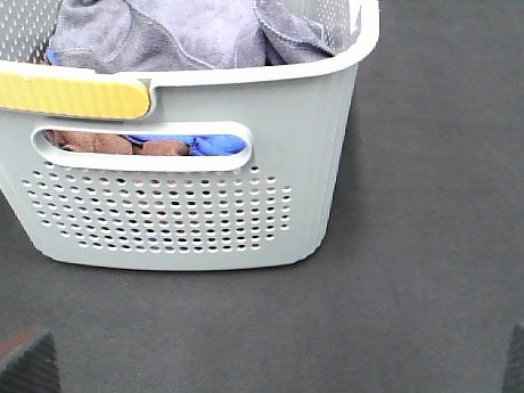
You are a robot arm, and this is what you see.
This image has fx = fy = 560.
The approach-axis offset between the TCP and the towel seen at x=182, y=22 is 17 inches.
The approach-axis offset between the TCP and the grey perforated basket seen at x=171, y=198 is 9 inches.
The approach-axis offset between the TCP and the blue cloth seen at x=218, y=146 is 12 inches.
Aiming the tool tip at the towel without moving forward requires 3 inches left and 2 inches up.
The grey perforated basket lies to the gripper's left.
